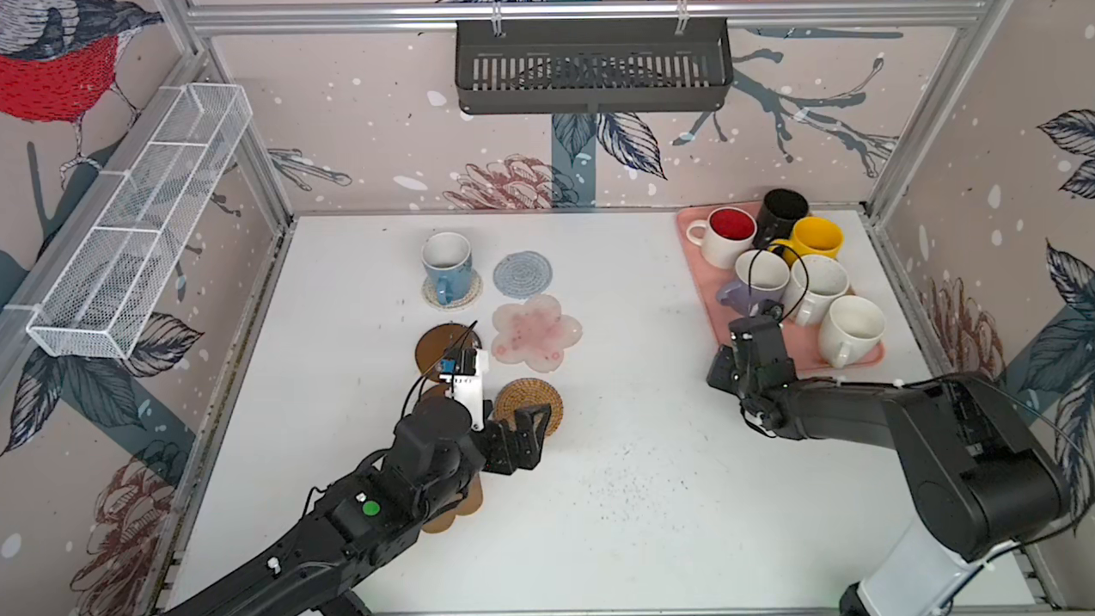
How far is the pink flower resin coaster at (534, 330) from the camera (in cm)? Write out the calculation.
Endpoints: (492, 320), (577, 341)
Actual size ≈ 14.8 cm
Size in the image = √((577 − 492)² + (341 − 320)²) = 88 px
Focal length ≈ 620 px
Distance = focal length × actual size ÷ size in the image = 620 × 14.8 ÷ 88 = 104.3 cm
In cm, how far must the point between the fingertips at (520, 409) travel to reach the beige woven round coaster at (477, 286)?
36.6
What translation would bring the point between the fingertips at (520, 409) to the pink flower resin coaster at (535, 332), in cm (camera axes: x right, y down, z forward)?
1.3, -6.9, 25.8
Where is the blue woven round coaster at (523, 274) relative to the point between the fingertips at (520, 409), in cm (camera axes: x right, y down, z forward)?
-0.8, -16.7, 33.2
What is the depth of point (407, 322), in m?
1.075
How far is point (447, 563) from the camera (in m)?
0.844
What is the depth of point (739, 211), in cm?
112.4
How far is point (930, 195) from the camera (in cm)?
118.4
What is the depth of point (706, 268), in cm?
112.2
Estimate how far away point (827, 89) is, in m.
1.083
